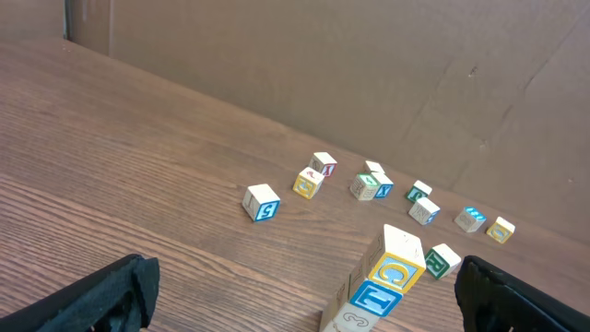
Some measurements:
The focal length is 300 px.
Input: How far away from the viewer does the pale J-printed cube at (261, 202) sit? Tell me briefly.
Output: 33.8 cm from the camera.
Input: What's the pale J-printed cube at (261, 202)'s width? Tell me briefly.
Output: About 3.9 cm, judging by the image.
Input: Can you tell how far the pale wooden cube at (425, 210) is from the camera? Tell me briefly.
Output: Roughly 47.2 cm.
